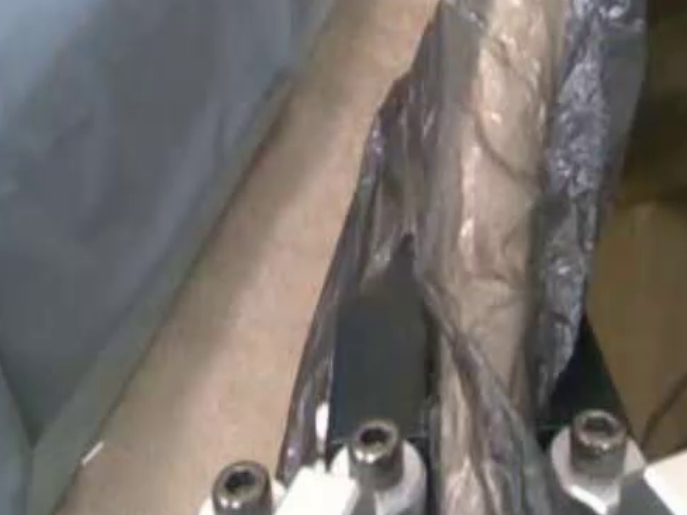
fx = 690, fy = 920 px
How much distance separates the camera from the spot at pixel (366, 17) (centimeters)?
Approximately 101.8 cm.

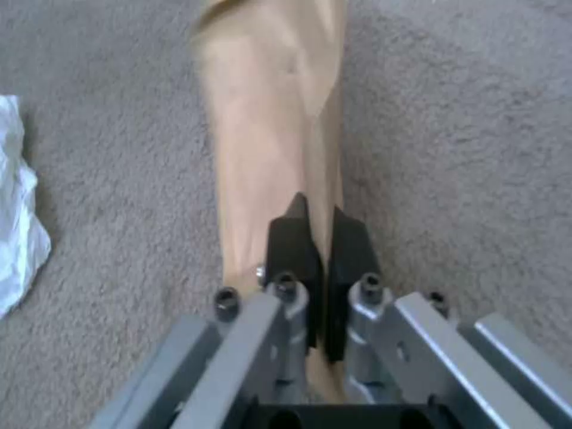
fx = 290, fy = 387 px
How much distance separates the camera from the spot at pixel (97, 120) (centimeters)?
Approximately 19.5 cm.

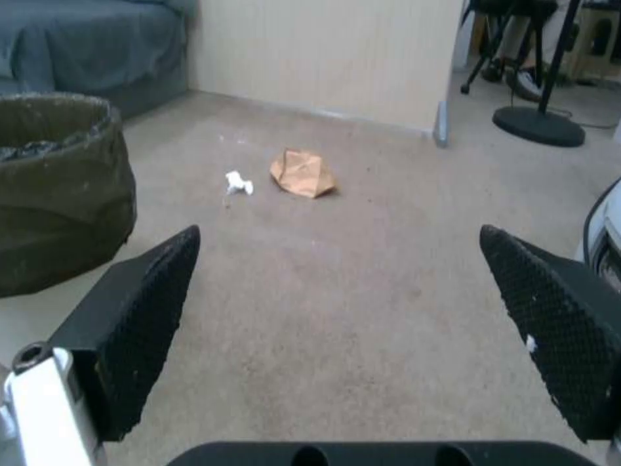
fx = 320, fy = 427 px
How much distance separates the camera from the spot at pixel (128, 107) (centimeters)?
Approximately 132.1 cm.

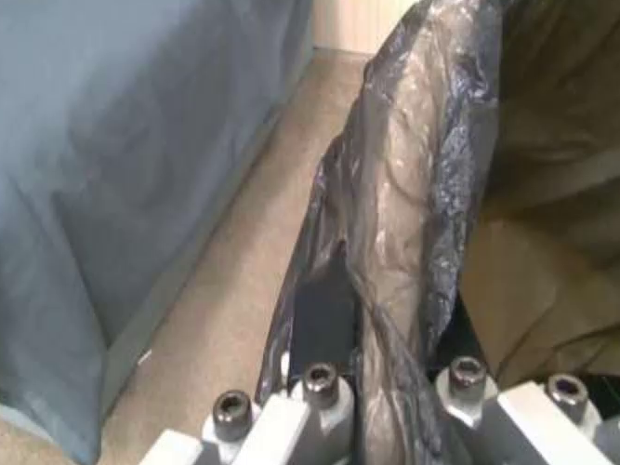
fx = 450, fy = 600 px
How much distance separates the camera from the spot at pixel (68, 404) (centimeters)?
Approximately 42.6 cm.

